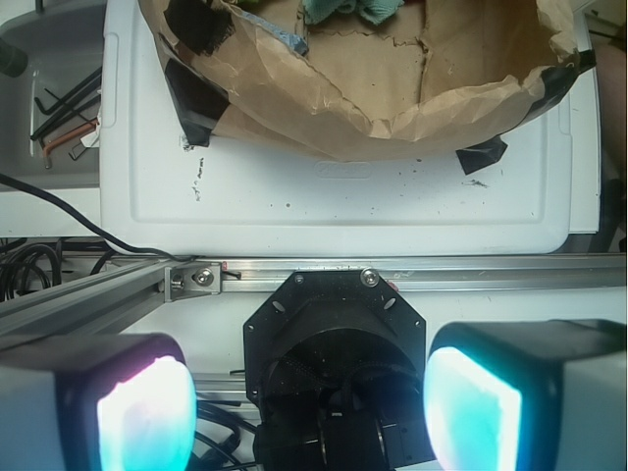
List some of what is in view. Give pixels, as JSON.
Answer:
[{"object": "teal cloth", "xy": [379, 9]}, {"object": "paper bag", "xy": [392, 117]}, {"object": "blue sponge", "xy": [286, 40]}]

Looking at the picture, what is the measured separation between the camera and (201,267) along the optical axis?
11.16 inches

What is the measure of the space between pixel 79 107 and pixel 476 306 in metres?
0.459

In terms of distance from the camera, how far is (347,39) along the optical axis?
0.939 feet

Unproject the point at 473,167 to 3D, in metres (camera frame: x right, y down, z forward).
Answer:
(0.163, -0.068, 0.294)

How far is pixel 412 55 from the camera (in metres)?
0.285

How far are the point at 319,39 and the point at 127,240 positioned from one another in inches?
10.09

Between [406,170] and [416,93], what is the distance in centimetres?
6.9

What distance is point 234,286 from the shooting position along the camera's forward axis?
0.975 feet

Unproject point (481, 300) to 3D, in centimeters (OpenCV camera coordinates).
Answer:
(17.5, 5.8, 30.2)

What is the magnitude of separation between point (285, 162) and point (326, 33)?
12.3cm

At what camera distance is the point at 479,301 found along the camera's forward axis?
302mm

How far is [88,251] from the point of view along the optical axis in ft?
1.033

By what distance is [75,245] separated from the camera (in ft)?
1.035

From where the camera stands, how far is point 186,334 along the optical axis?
306 mm
